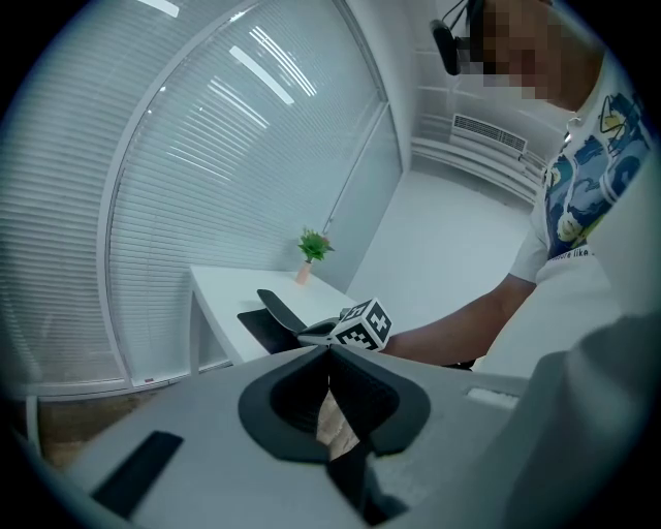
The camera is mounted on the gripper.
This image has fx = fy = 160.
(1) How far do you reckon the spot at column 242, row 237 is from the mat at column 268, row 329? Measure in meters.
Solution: 0.47
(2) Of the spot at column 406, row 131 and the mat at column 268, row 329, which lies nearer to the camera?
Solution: mat at column 268, row 329
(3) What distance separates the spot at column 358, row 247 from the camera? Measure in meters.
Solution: 1.89
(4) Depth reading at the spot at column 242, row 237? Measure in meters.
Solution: 0.67
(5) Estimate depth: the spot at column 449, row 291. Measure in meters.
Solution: 1.82
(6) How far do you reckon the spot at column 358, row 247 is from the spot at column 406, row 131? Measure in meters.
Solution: 1.68
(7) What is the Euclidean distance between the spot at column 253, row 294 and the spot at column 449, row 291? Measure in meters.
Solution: 2.31
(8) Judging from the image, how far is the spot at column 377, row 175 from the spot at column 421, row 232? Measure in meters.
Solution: 1.06
